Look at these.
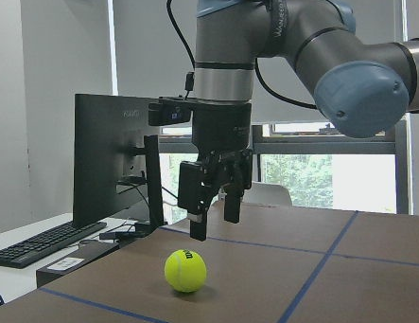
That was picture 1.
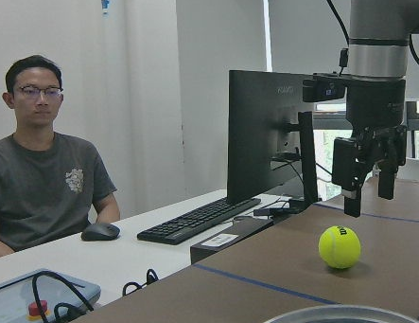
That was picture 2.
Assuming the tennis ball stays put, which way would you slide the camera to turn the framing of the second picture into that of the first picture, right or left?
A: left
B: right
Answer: B
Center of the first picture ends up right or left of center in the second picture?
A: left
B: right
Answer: B
